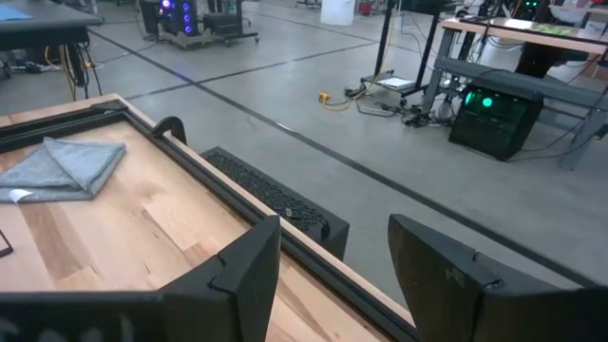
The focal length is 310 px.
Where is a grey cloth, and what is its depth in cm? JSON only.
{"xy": [66, 169], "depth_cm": 50.4}
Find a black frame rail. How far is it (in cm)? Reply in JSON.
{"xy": [24, 134], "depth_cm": 59.3}
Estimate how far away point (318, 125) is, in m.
2.656
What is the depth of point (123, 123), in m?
0.680
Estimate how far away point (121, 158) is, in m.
0.575
